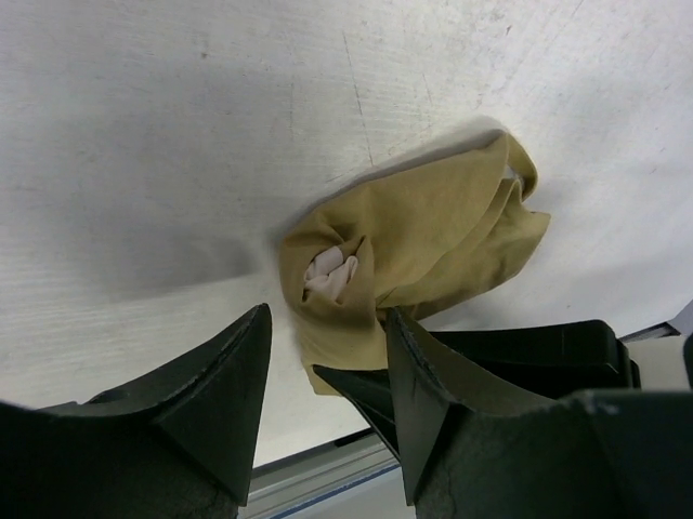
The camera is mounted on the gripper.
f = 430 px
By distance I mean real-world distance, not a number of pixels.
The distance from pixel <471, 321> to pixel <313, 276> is 0.167 m.
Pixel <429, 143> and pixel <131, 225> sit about 0.111 m from each other.
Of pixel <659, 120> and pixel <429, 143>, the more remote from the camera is pixel <659, 120>.
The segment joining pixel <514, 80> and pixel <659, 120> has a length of 0.134 m.
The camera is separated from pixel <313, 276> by 0.157 m.
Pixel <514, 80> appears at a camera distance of 0.166 m.
